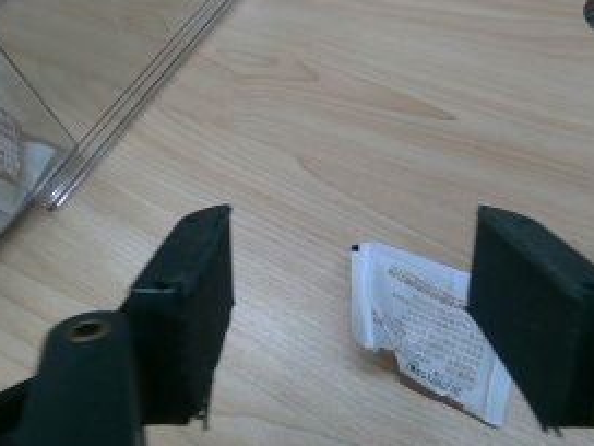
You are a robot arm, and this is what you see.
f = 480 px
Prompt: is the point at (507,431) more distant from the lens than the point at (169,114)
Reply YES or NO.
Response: NO

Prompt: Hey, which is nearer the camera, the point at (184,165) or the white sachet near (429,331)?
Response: the white sachet near (429,331)

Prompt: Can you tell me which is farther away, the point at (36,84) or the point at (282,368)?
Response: the point at (36,84)

